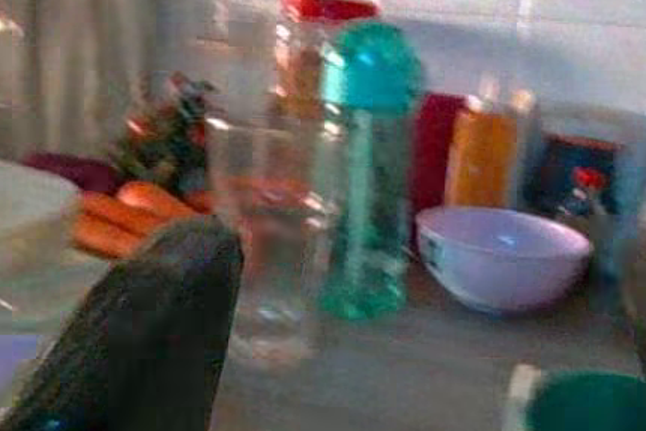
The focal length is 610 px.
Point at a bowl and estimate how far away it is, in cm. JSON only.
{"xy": [535, 257], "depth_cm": 45.6}
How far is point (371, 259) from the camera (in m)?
0.455
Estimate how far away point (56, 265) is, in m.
0.403
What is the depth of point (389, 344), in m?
0.431
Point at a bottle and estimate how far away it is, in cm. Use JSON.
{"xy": [371, 87], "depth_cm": 42.2}
